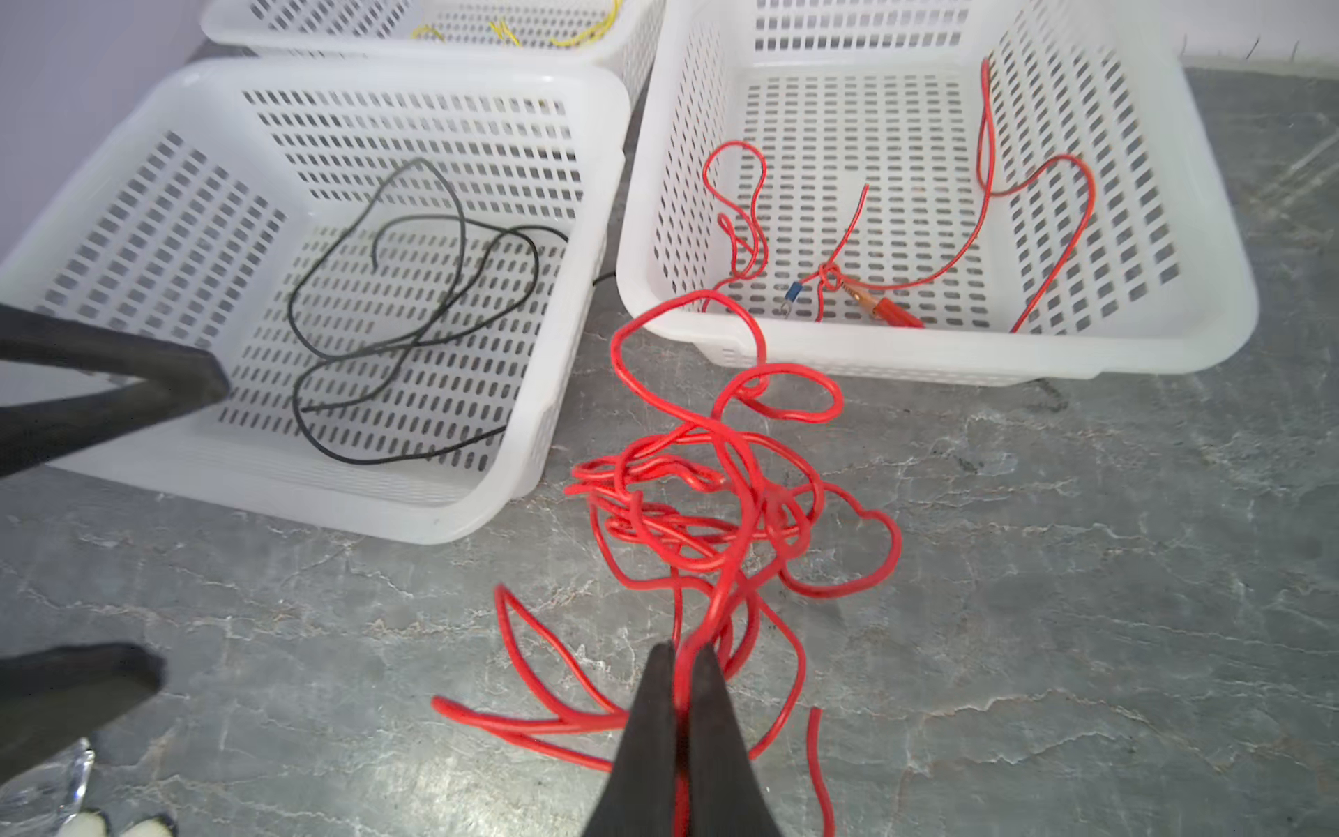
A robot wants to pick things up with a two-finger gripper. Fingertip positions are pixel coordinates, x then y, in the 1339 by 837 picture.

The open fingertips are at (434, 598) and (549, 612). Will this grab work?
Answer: No

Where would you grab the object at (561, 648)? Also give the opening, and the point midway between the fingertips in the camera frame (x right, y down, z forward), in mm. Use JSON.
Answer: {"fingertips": [[494, 617], [550, 677]], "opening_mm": 36, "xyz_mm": [-69, 102, 209]}

